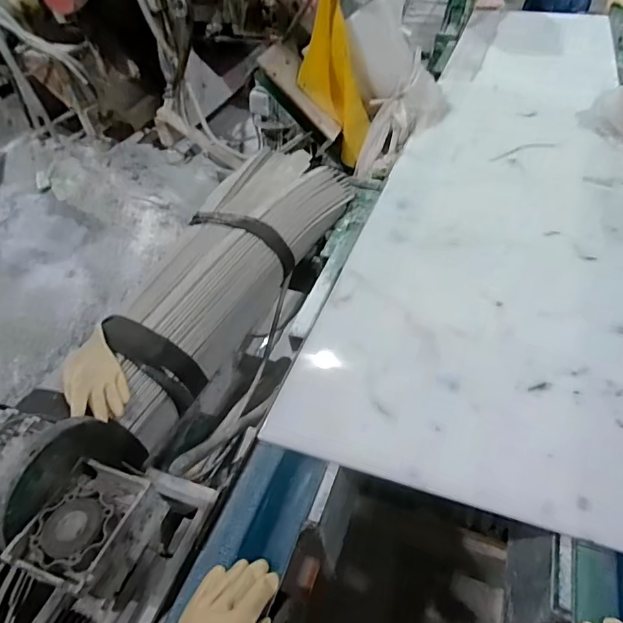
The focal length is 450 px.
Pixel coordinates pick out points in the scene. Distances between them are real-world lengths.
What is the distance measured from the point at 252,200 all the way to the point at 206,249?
205mm

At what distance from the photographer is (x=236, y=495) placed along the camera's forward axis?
658 millimetres

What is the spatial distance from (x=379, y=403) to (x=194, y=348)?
1.435ft

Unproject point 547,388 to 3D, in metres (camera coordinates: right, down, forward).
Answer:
(0.396, 0.128, 0.723)

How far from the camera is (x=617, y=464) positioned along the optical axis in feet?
2.038

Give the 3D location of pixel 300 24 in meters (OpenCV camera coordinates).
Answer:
(-0.026, -0.828, 1.347)

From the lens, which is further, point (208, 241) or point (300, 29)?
point (300, 29)

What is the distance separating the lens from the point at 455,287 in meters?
0.890

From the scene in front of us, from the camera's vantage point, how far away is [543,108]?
4.703ft

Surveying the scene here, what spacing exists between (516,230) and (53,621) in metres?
1.102

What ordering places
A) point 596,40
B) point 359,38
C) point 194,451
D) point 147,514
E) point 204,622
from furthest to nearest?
point 596,40 → point 359,38 → point 194,451 → point 147,514 → point 204,622

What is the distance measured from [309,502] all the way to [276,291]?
0.629 meters

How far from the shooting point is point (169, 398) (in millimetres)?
926

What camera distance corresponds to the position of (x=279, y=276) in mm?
1149

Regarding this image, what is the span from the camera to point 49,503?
1.965 feet

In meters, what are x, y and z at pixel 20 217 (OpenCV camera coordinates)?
(-1.508, -0.483, 2.482)

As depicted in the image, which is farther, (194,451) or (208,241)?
(208,241)

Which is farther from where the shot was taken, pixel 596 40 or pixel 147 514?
pixel 596 40

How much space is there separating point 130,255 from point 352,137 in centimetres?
131.2

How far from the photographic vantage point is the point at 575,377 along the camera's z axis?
73.8cm

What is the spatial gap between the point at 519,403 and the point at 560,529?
0.192 metres

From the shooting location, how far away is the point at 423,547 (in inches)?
39.91

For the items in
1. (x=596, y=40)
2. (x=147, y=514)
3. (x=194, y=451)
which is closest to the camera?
(x=147, y=514)
